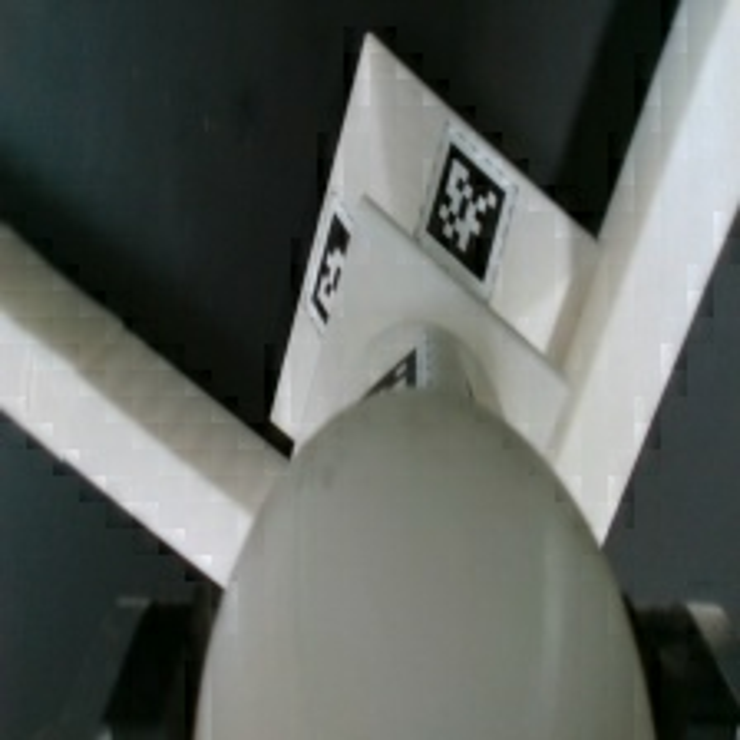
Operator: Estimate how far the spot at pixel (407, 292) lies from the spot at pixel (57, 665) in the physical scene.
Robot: about 22.2 cm
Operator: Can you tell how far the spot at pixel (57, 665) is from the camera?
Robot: about 24.9 cm
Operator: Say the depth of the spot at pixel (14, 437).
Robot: about 22.7 cm
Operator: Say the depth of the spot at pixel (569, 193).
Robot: about 17.7 cm
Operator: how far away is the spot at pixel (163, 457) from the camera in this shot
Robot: about 18.7 cm
